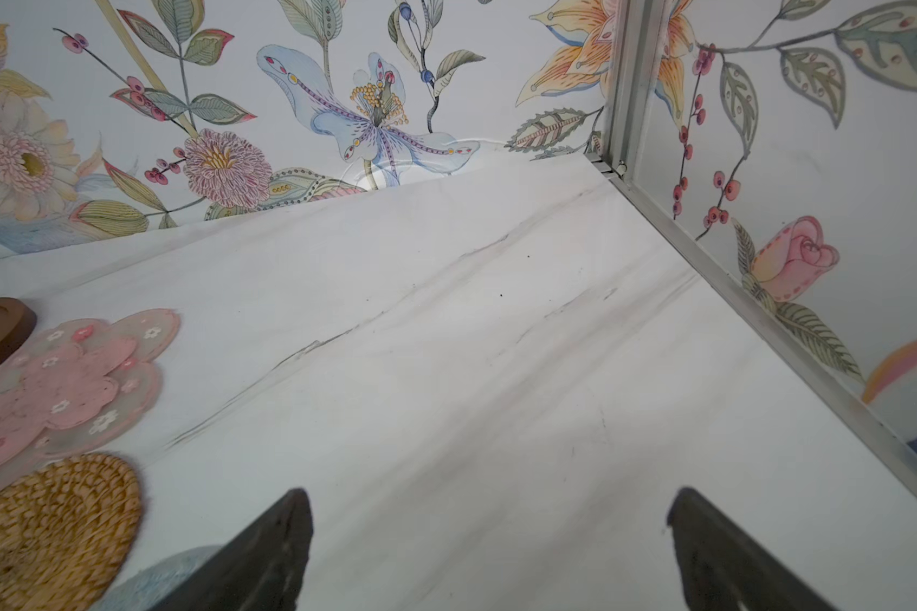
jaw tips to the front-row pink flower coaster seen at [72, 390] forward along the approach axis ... 13.3cm
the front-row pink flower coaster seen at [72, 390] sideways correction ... Left 27.4cm
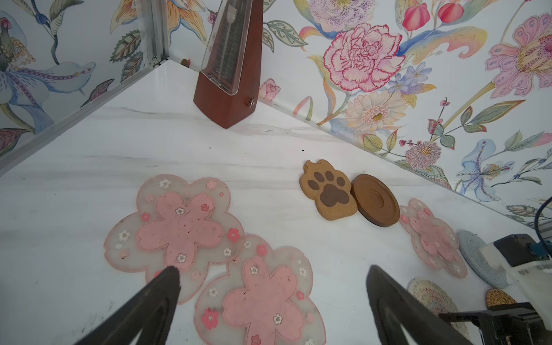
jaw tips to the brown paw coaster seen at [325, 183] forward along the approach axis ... 26.0cm
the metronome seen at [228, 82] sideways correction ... Left 7.1cm
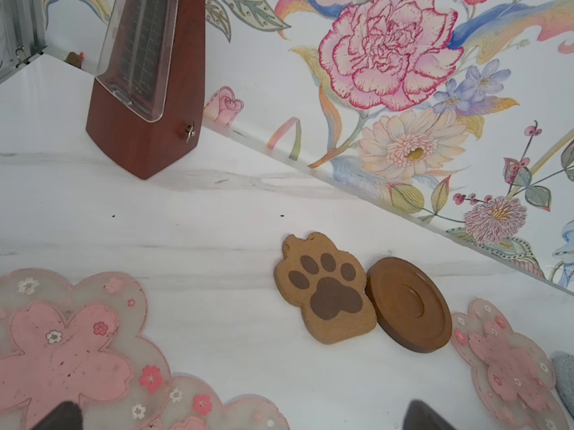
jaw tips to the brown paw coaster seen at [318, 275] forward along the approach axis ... 24.6cm
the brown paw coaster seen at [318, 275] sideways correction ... Right 8.7cm
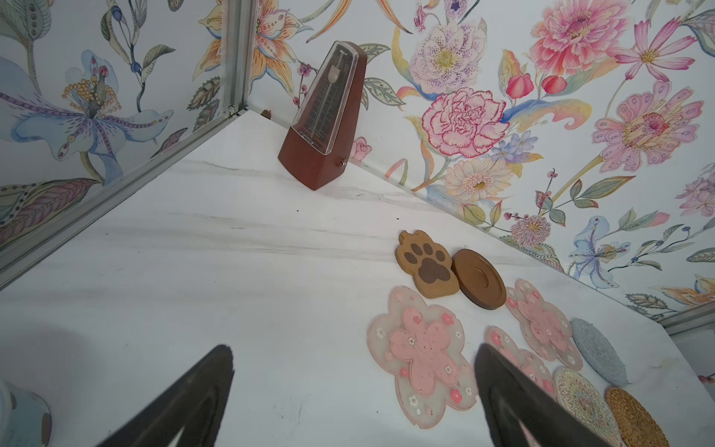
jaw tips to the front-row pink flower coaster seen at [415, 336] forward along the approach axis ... 17.1cm
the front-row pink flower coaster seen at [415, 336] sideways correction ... Right 8.5cm
